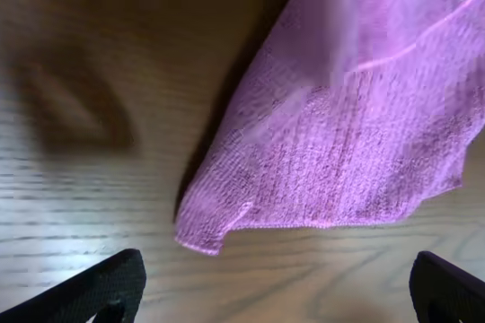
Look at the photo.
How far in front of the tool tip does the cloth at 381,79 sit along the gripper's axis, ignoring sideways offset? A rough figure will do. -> approx. 11 cm
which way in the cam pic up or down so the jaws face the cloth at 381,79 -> up
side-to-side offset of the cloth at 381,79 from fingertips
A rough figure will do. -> right: 7 cm
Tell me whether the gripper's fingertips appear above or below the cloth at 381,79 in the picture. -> below
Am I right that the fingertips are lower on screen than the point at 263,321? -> no
